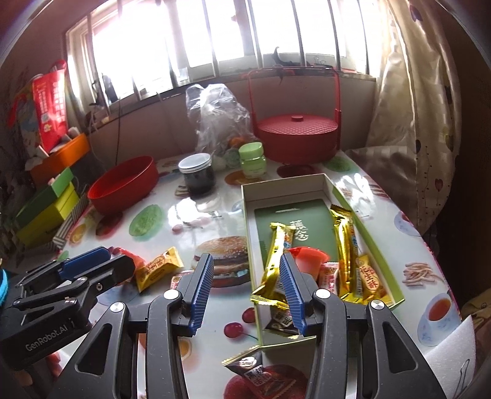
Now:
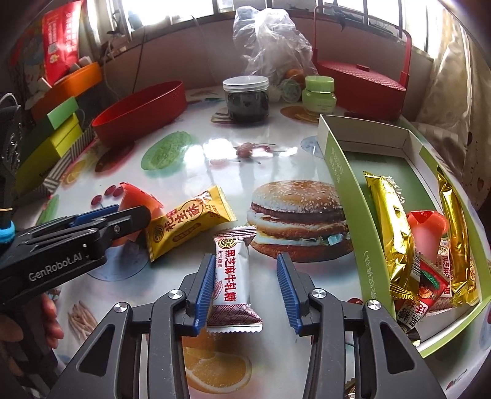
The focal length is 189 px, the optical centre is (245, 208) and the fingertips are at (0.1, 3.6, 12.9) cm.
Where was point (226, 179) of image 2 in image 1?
[181, 241]
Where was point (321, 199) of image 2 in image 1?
[237, 248]
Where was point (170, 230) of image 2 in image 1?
[148, 274]
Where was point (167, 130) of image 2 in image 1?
[145, 203]
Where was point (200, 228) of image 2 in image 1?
[165, 272]
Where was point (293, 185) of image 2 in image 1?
[220, 241]
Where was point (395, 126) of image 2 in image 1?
[310, 175]
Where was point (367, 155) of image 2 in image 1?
[283, 206]
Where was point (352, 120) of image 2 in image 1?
[266, 183]
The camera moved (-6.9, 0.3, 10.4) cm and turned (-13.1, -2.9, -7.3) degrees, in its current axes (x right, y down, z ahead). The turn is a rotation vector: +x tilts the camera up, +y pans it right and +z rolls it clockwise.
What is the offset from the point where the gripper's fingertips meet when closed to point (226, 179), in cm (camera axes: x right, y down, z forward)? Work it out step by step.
Match in image 1: (181, 241)
Lens distortion: too large to triangulate
Estimated depth ≈ 18.7 cm
Right of the camera = (x - centre x) × depth / focal length = (226 - 245) × 18.7 / 189 = -1.9 cm
Down from the camera = (y - centre y) × depth / focal length = (179 - 208) × 18.7 / 189 = -2.9 cm
Offset = (right, down, depth) - fingertips = (-1.9, -2.9, 18.7) - (0.1, 3.6, 12.9) = (-2.0, -6.5, 5.8) cm
Is that point where the fingertips would close? no
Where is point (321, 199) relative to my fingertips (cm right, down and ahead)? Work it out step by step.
Match in image 1: (237, 248)
Lens distortion: small
Corrected for the turn = (237, 248) rotated by (13.1, 2.9, 7.3) degrees = (244, 204)
Shift in x = 244 - 321 = -77 px
Pixels from centre = 244 - 245 = -1 px
Depth = (focal length × move right - pixels from centre × move ahead) / shift = (189 × (-6.9) - (-1) × 10.4) / (-77) = (-1304.1 - (-10.4)) / (-77) = -1293.7 / (-77) = 16.8 cm
Right of the camera ≈ 7.2 cm
Down from the camera ≈ -0.9 cm
Offset = (right, down, depth) - fingertips = (7.2, -0.9, 16.8) - (0.1, 3.6, 12.9) = (7.1, -4.5, 3.9) cm
Is that point where the fingertips would close? no
